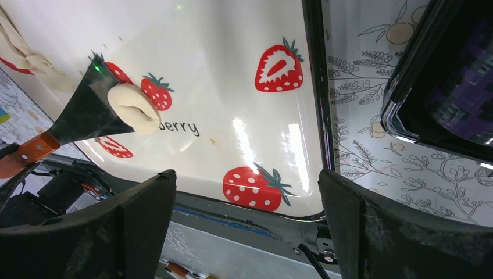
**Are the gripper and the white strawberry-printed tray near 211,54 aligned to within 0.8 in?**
no

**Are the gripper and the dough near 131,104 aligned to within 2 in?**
no

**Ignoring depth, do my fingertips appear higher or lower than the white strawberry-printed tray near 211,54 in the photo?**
lower

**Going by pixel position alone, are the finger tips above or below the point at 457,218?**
above

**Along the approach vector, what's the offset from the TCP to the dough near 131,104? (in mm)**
100 mm

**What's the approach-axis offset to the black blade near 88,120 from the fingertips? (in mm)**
117 mm

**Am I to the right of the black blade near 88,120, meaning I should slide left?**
yes

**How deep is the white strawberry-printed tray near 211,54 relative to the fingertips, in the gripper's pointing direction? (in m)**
0.074 m

